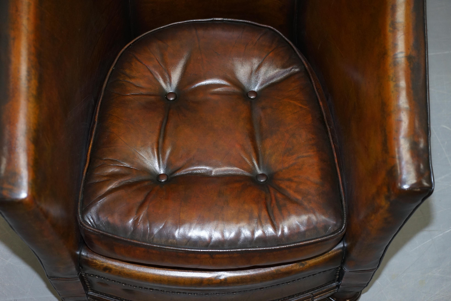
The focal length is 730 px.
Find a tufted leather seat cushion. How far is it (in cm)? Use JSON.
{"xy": [210, 152], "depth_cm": 142.3}
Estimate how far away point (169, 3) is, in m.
1.58
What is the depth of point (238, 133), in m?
1.45
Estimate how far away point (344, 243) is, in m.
1.40
